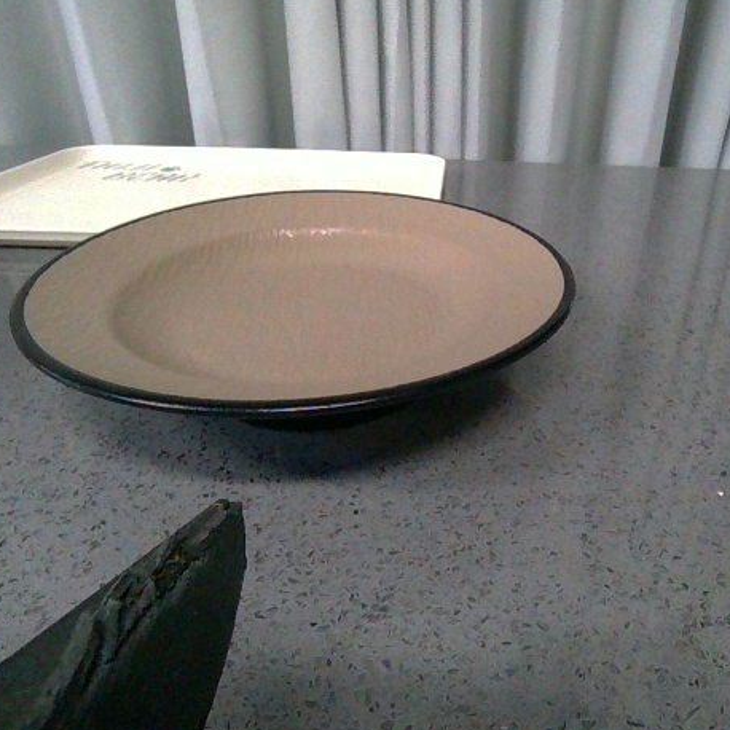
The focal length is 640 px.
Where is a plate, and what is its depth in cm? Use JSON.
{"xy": [279, 306], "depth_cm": 30.0}
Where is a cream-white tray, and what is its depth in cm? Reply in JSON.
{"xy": [74, 193], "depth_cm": 54.4}
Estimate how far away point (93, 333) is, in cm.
22.5
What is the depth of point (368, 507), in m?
0.211
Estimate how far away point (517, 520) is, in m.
0.207
